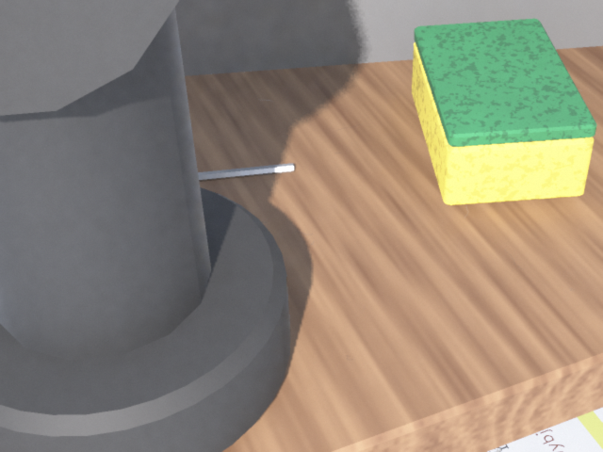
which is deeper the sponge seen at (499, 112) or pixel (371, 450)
sponge seen at (499, 112)
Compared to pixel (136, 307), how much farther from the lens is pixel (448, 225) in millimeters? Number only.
100
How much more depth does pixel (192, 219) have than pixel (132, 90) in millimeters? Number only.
44
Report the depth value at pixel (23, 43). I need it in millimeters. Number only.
188
